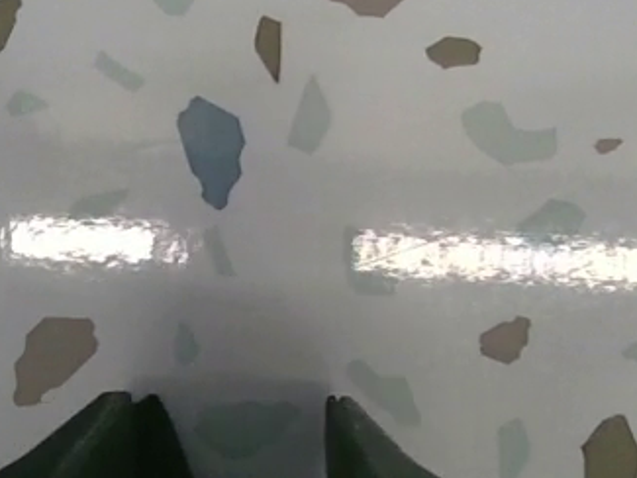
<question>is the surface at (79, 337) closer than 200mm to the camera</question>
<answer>yes</answer>
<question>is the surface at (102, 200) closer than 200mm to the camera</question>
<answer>yes</answer>
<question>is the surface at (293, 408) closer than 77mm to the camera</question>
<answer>no</answer>
